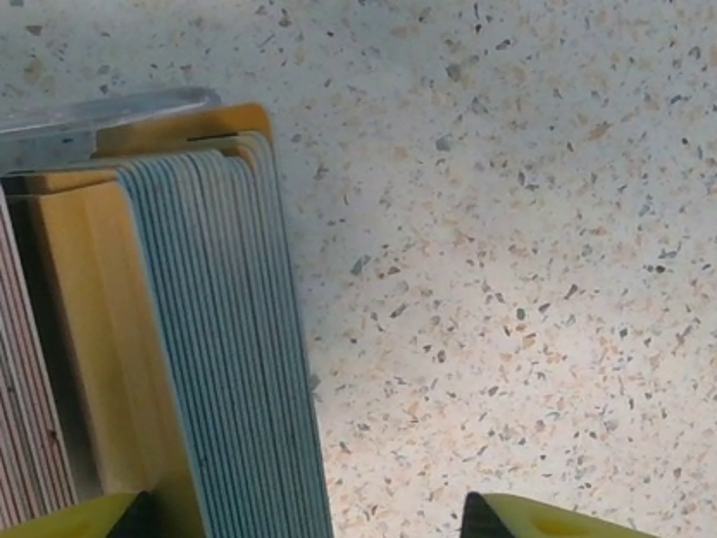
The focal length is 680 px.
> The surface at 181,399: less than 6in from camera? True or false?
true
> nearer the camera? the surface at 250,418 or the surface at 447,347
the surface at 250,418
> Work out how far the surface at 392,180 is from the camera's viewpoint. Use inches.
about 6.6in
